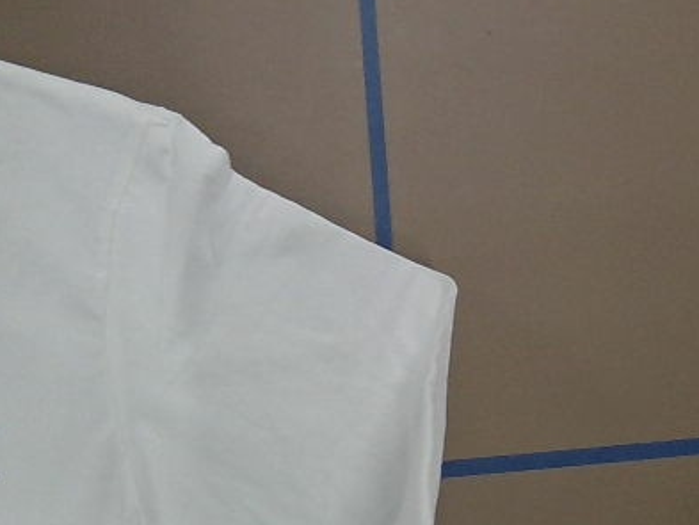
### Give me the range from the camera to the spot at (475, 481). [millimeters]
472 millimeters

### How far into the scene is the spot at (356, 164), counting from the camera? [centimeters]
49.8 centimeters

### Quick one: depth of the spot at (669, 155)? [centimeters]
51.6 centimeters

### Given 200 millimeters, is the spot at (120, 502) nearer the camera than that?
No

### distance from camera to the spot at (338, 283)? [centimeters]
47.5 centimeters

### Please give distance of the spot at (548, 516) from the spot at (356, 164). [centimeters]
23.7 centimeters

